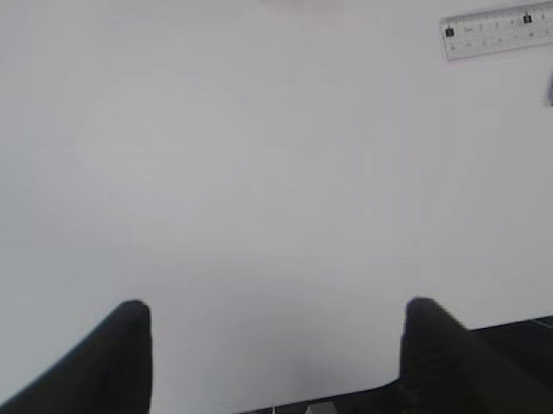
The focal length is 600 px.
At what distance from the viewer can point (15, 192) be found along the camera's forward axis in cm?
37.2

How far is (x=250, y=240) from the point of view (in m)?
0.380

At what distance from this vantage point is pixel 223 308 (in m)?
0.378

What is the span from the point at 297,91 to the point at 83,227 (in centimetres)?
16.1

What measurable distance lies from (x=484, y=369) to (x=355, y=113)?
30.8cm

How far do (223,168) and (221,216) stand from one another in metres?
0.031

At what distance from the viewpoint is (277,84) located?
38.4cm

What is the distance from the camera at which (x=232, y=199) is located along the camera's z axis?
38.0cm

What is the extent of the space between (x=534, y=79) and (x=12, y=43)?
1.103ft

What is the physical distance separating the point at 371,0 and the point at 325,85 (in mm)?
64

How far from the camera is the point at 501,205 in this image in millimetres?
390

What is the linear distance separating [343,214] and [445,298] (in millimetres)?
84

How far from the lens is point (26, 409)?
80 mm

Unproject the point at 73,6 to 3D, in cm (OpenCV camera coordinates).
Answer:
(-13.0, -12.8, 37.8)

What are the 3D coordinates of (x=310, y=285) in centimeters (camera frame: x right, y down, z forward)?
(2.2, 5.0, 38.2)

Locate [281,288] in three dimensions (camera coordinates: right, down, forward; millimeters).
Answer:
(3, 52, 380)

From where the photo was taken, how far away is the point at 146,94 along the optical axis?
0.379 meters

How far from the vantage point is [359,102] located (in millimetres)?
387
